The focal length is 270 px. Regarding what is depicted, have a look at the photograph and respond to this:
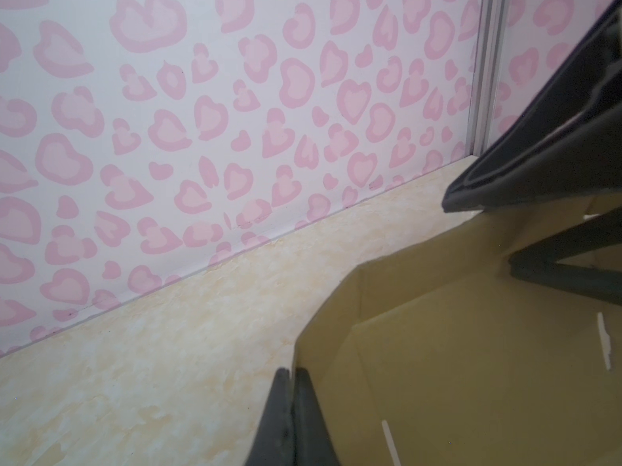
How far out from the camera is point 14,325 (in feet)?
1.428

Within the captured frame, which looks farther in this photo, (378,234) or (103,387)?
(378,234)

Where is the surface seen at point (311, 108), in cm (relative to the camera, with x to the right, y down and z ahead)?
(-0.2, -21.6, 49.5)

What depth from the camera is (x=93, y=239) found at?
434 millimetres

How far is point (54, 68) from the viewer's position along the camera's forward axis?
0.335 metres

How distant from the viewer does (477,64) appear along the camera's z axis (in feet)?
1.920

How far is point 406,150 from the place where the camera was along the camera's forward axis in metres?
0.615

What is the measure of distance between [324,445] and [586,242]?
0.137 m

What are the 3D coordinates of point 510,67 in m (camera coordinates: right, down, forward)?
(0.397, -0.311, 0.569)

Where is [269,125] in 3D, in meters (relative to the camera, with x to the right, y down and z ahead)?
(-0.078, -0.182, 0.477)

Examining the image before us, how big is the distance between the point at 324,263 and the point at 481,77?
1.670 ft

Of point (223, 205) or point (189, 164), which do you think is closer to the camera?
point (189, 164)

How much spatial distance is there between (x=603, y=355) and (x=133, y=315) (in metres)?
0.544

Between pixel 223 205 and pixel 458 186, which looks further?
pixel 223 205

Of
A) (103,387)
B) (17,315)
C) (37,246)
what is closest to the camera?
(103,387)

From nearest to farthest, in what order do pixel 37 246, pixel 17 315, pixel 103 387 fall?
1. pixel 103 387
2. pixel 37 246
3. pixel 17 315

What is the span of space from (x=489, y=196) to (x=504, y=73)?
2.134 ft

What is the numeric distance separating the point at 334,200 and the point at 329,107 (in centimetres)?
17.8

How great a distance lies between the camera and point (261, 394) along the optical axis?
11.69 inches

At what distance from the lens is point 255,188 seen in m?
0.513

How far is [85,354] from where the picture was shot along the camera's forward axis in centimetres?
38.8

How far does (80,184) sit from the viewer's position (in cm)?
39.6

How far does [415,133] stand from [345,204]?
0.689 ft
